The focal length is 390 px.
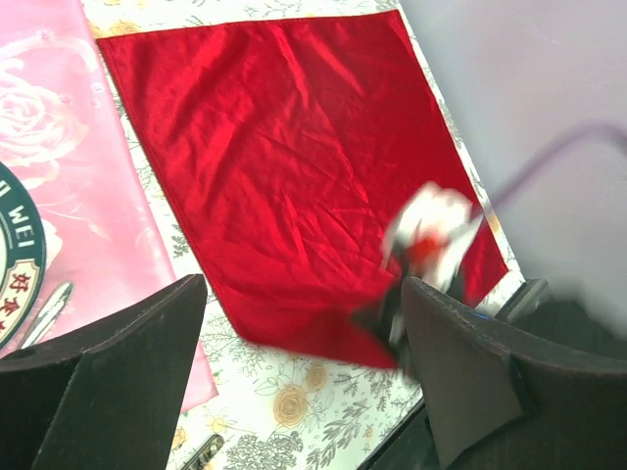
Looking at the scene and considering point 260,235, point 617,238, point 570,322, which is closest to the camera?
point 570,322

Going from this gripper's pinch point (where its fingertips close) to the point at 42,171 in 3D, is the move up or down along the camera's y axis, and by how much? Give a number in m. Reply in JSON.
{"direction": "up", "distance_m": 0.074}

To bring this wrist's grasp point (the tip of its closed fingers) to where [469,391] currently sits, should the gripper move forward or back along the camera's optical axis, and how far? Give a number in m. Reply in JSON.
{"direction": "back", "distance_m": 0.061}

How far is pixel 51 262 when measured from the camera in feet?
1.015

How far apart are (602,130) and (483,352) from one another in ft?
2.059

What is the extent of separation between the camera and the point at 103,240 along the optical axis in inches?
13.07

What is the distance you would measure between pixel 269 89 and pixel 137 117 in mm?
163

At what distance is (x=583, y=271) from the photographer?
645 mm

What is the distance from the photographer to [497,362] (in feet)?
0.249

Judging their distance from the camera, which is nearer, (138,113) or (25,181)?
(25,181)

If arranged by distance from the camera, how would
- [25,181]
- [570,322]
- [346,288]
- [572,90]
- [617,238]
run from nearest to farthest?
[570,322] < [25,181] < [346,288] < [572,90] < [617,238]

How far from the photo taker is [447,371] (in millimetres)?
103

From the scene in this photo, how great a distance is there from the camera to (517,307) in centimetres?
64.7

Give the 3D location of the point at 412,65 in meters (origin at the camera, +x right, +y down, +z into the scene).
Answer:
(0.175, -0.284, 0.625)

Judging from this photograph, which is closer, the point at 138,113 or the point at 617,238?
the point at 138,113

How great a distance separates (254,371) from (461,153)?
0.499 meters

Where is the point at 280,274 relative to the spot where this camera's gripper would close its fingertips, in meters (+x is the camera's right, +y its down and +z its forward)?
(-0.026, 0.022, 0.273)

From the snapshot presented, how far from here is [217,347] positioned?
370 millimetres

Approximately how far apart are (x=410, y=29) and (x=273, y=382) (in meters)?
0.600

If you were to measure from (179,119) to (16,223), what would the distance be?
17.8 cm

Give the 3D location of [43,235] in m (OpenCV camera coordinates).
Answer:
(-0.202, -0.002, 0.293)

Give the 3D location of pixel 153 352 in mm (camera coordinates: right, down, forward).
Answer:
(-40, 30, 101)

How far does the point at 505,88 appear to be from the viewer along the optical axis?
615mm

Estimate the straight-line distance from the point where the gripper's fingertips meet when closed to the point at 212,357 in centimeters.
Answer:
25.2

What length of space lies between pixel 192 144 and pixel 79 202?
0.123 m

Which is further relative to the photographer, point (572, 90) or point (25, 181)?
point (572, 90)

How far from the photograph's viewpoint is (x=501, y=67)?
60.6 centimetres
